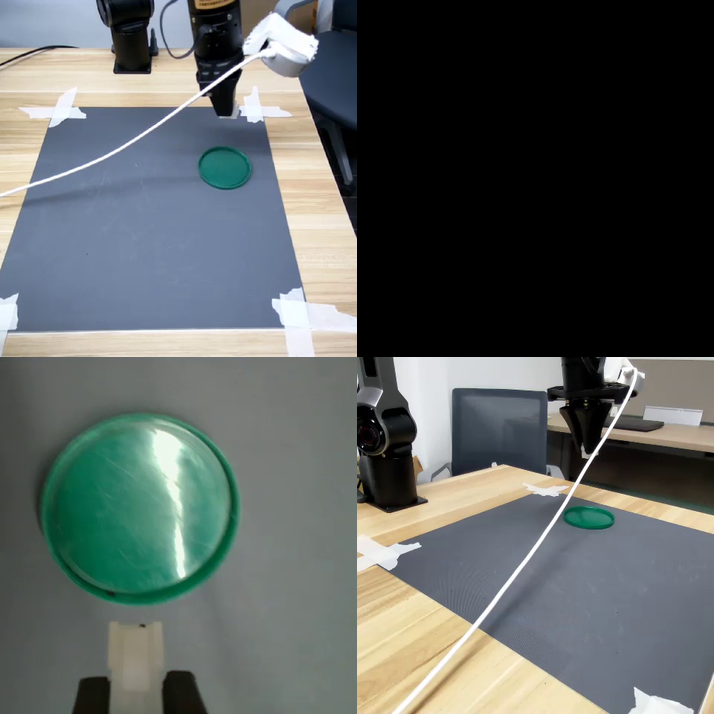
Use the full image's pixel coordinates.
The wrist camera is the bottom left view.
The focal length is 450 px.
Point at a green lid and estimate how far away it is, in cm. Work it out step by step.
Location: (139, 505)
Endpoints: (61, 568), (218, 450)
Span in pixels = √((218 − 61)² + (568 − 450)²) = 196 px
Physical span ≈ 8.6 cm
Depth = focal length × physical span ÷ span in pixels = 450 × 8.6 ÷ 196 = 19.7 cm
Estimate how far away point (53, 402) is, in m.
0.189
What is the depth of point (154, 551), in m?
0.207
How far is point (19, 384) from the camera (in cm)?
18.5
